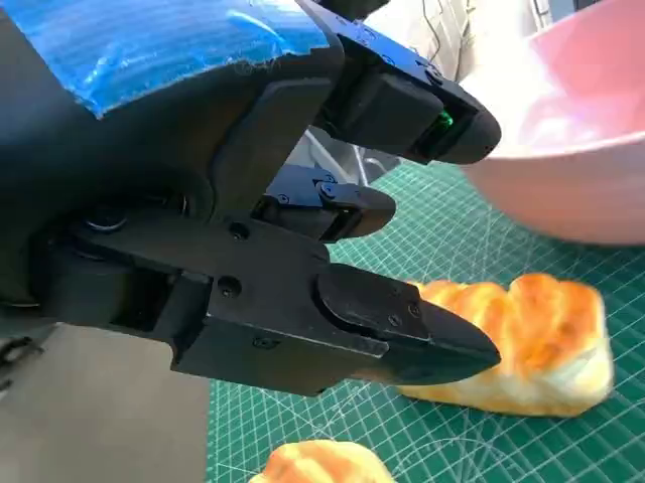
the bread seen at (524,343) distance from lens:
6.3 inches.
the surface at (597,226) depth (from camera):
7.4 inches.
the surface at (617,458) camera distance:
5.7 inches.
